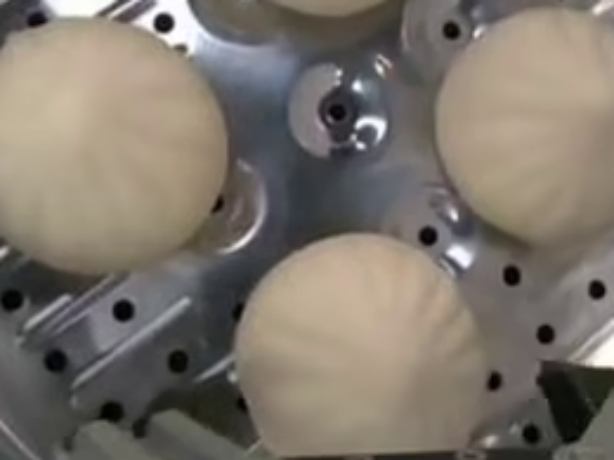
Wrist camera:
the depth at the point at (x=83, y=90)?
Answer: around 7.9 in
So how far is the point at (x=430, y=121) from the point at (x=551, y=248)?
Answer: around 2.2 in
Is the point at (x=551, y=248) at less than 20 in from the camera? (yes/no)
Answer: yes
Give me the direct distance from the point at (x=83, y=90) to the point at (x=213, y=255).
Answer: around 2.5 in
What depth would a depth sensor at the camera report for the point at (x=213, y=255)?
Answer: around 9.4 in
how far away is the point at (x=430, y=121) from the camera in this shot
Answer: around 9.8 in
